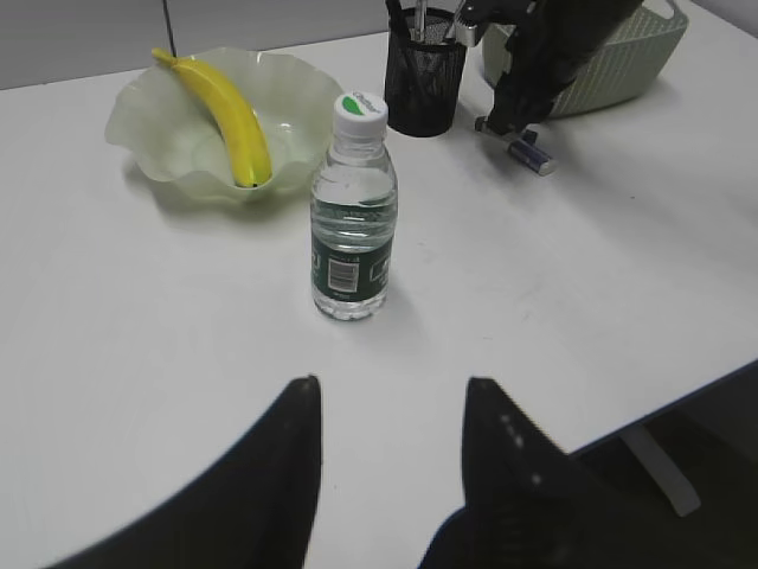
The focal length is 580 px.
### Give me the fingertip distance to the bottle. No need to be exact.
0.25m

